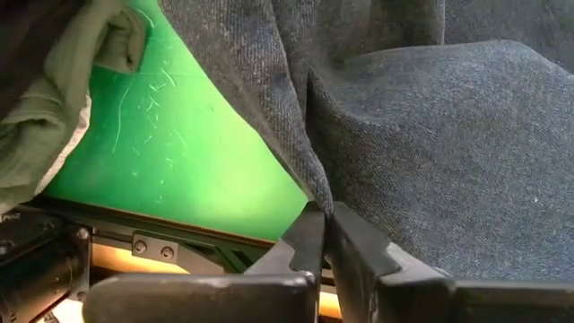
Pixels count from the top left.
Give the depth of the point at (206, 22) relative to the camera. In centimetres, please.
The estimated depth of the point at (206, 22) from the camera is 9.9 cm.
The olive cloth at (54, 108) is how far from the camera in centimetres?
The distance from the camera to the olive cloth at (54, 108) is 17.5 cm.
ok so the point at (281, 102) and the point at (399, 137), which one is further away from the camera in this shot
Of the two, the point at (281, 102) and the point at (399, 137), the farther is the point at (399, 137).
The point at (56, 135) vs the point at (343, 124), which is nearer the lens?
Comparing how far the point at (56, 135) and the point at (343, 124) are from the camera, the nearer is the point at (343, 124).
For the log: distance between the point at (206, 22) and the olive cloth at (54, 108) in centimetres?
The direct distance between the point at (206, 22) and the olive cloth at (54, 108) works out to 13.8 cm.
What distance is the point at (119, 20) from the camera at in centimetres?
As far as I can tell, the point at (119, 20) is 17.7 cm from the camera.
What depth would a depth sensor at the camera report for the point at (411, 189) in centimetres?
The range from the camera to the point at (411, 189) is 16.0 cm.
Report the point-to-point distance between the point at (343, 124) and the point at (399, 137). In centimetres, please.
Measured in 3D, the distance from the point at (343, 124) to the point at (399, 137) is 3.2 cm.
